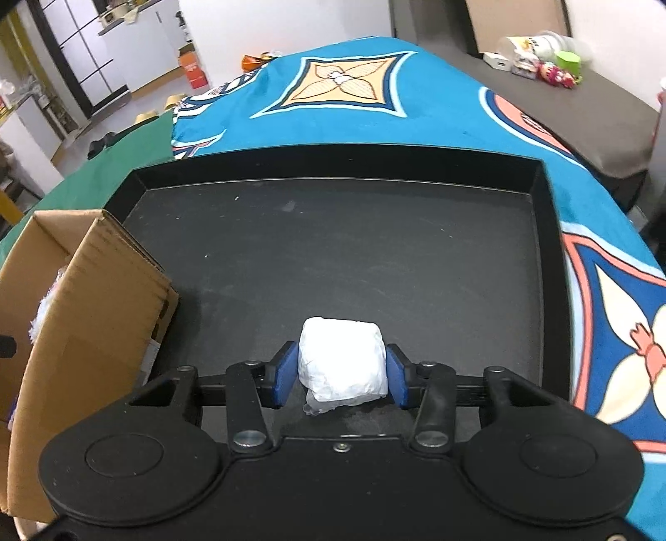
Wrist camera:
1. Work out how far the surface at (272,296) is from the camera's viewpoint. (in mm) Roughly is fine. Don't use digits.
one hundred ninety-five millimetres
2. Work out how far the surface at (523,151) is from the camera's viewpoint. (in mm) Roughly is fine. Don't use digits.
two hundred twenty-one millimetres
3. Work out how far the surface at (371,416) is from the camera's viewpoint. (in mm) Roughly is fine. Don't use digits.
one hundred forty-seven millimetres
4. Work out how far the surface at (260,160) is from the camera's viewpoint. (in mm) Roughly is fine. Don't use digits.
two hundred forty millimetres
5. Work out how far the surface at (183,296) is from the camera's viewpoint. (in mm) Roughly is fine. Don't use digits.
two hundred ten millimetres
